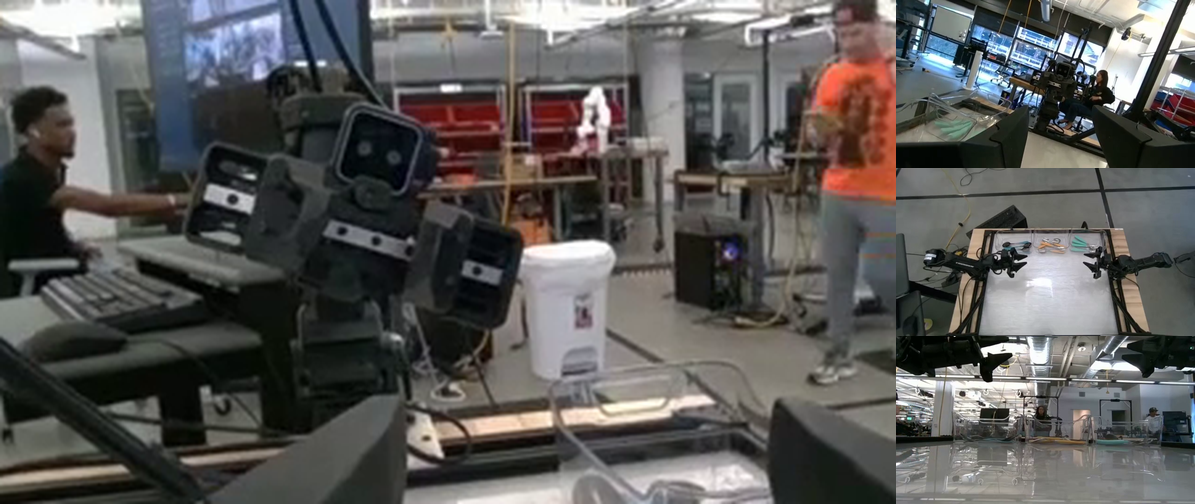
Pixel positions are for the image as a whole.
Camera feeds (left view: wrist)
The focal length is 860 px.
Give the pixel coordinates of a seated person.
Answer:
[51, 180]

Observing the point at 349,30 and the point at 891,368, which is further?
the point at 891,368

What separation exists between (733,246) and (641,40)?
1.653 meters

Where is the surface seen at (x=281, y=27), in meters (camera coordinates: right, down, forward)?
(-0.232, -0.316, 1.232)

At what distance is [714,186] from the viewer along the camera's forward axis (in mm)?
5334

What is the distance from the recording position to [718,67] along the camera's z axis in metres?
5.845

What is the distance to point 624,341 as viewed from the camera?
4.617m

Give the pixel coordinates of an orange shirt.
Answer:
(870, 154)

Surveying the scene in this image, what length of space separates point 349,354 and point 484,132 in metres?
4.931

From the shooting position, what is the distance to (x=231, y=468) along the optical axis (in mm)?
788

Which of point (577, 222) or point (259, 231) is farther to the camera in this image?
point (577, 222)

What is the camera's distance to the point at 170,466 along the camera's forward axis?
0.738m

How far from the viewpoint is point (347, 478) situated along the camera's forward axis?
0.080 meters

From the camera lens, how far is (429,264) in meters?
0.475

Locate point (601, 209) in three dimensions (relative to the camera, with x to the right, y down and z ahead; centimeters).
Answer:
(101.9, -27.7, 557.1)

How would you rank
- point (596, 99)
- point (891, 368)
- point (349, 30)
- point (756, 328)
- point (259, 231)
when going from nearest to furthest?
1. point (259, 231)
2. point (349, 30)
3. point (891, 368)
4. point (756, 328)
5. point (596, 99)

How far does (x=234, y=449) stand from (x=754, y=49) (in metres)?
5.732

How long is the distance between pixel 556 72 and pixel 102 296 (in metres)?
4.769

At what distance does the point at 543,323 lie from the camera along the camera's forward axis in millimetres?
3694
